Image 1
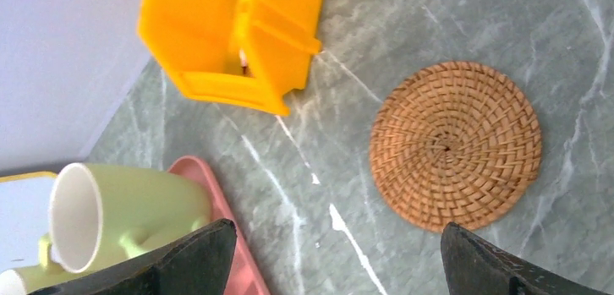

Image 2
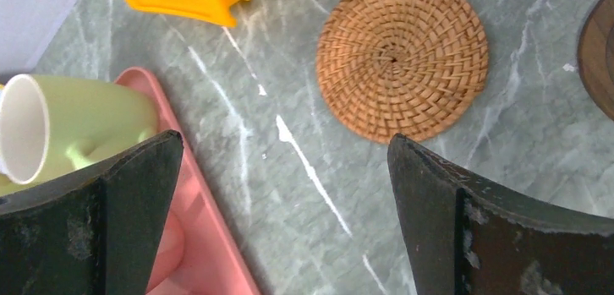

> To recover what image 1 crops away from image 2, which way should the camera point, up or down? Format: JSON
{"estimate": "down"}
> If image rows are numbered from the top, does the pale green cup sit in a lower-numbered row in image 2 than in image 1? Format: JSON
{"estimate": "yes"}
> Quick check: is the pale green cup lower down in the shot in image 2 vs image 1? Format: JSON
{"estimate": "no"}
